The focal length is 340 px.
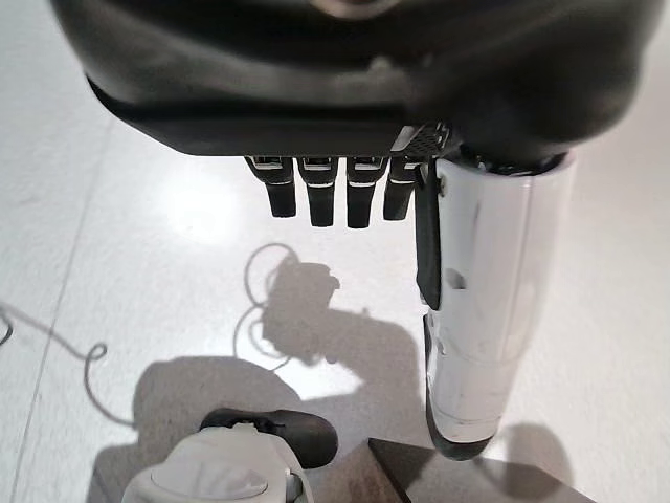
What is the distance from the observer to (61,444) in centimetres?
40.8

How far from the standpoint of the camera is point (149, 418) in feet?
1.410

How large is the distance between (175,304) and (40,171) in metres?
0.300

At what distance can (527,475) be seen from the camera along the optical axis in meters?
0.467

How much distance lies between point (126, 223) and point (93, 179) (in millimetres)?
93

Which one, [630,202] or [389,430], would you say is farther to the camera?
[630,202]

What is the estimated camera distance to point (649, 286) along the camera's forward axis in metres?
0.615

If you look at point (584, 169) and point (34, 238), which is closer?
point (34, 238)

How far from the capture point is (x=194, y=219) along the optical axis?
0.529 m

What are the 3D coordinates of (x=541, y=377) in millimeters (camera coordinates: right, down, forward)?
(309, 205, 532)

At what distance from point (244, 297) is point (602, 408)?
1.901 feet

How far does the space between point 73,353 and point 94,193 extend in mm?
234

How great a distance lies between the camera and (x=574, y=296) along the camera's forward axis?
1.935 feet

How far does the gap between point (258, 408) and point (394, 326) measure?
223mm

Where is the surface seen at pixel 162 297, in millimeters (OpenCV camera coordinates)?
(-256, 71, 482)

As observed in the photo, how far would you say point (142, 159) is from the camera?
1.796 feet

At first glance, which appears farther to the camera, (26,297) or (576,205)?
(576,205)

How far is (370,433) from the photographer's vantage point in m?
0.463

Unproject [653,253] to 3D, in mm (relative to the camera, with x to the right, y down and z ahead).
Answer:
(587, 11, 641)

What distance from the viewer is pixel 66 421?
16.42 inches

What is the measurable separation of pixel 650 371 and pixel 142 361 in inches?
30.95
